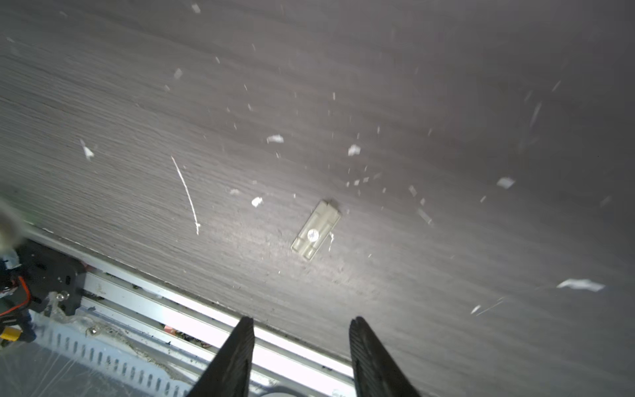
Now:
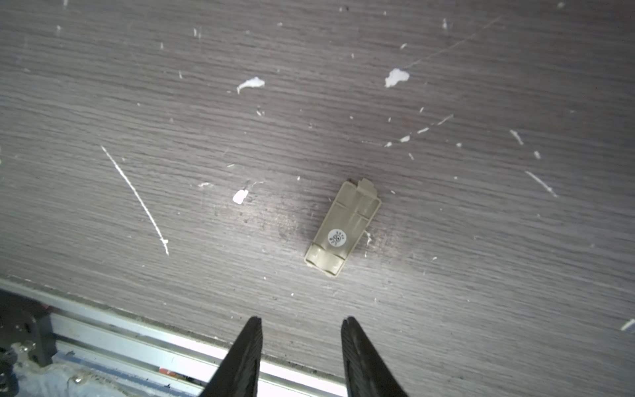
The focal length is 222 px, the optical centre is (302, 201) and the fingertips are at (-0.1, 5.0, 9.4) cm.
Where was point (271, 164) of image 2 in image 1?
[279, 185]
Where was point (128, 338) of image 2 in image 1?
[147, 298]
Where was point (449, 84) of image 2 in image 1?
[379, 158]
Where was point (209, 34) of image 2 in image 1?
[256, 109]
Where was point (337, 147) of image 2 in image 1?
[319, 181]
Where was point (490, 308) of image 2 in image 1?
[400, 293]
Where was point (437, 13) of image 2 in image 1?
[375, 123]
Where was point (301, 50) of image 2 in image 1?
[305, 127]
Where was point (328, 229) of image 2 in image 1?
[308, 228]
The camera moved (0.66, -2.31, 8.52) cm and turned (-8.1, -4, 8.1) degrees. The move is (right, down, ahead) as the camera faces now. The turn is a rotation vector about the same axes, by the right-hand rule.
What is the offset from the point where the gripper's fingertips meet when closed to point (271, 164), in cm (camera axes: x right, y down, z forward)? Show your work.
In image 1: (279, 185)
Lens distortion: small
Without the rotation = (279, 185) rotated by (8.1, 4, -8.1) degrees = (290, 156)
Parallax in x = 290 - 271 = 19 px
Pixels from centre = 290 - 302 = -12 px
Depth = (focal length * move right - pixels from centre * move ahead) / parallax = (222 * 0.66 - (-12) * 8.52) / 19 = (146.52 - (-102.24)) / 19 = 248.76 / 19 = 13.1 cm
Right of the camera ≈ -1.9 cm
Down from the camera ≈ -2.0 cm
Offset = (right, down, depth) - fingertips = (-1.9, -2.0, 13.1) - (-0.1, 5.0, 9.4) = (-1.8, -7.0, 3.7) cm
Is that point where the fingertips would close? no
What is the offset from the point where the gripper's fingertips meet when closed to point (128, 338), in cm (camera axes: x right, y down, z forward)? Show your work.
In image 1: (147, 298)
Lens distortion: small
Without the rotation = (147, 298) rotated by (8.1, 4, -8.1) degrees = (188, 277)
Parallax in y = 277 - 338 = -61 px
Pixels from centre = 277 - 201 = 76 px
Depth = (focal length * move down - pixels from centre * move ahead) / parallax = (222 * (-2.31) - 76 * 8.52) / (-61) = (-512.82 - 647.52) / (-61) = -1160.34 / (-61) = 19.0 cm
Right of the camera ≈ -14.9 cm
Down from the camera ≈ 11.1 cm
Offset = (right, down, depth) - fingertips = (-14.9, 11.1, 19.0) - (-0.1, 5.0, 9.4) = (-14.8, 6.1, 9.6) cm
Is that point where the fingertips would close? no
